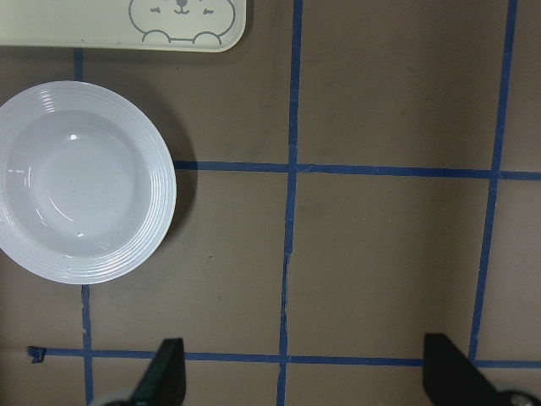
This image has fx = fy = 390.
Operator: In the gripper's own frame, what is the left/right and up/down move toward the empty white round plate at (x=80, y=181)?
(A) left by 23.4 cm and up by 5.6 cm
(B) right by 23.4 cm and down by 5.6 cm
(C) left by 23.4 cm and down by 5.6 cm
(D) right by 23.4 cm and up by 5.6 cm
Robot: (A)
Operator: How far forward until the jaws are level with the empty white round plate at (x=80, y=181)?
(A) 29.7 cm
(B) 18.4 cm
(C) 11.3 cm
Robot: (A)
